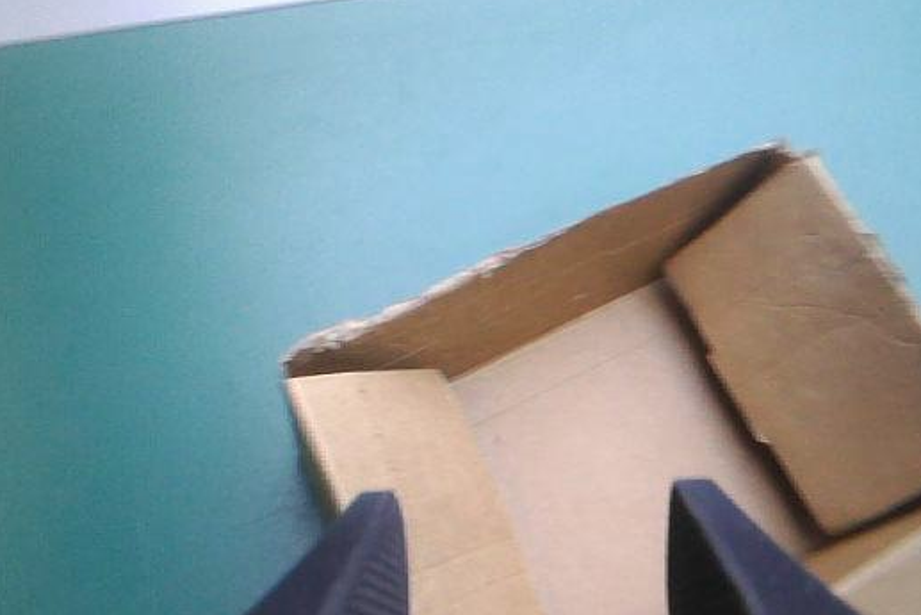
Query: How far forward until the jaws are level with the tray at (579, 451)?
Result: 33.0 cm
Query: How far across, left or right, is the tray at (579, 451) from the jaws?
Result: Right: 3.0 cm
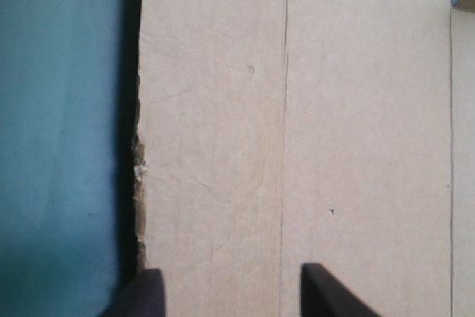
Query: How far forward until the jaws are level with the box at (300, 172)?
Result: 15.3 cm
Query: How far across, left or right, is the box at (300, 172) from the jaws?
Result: Right: 4.6 cm
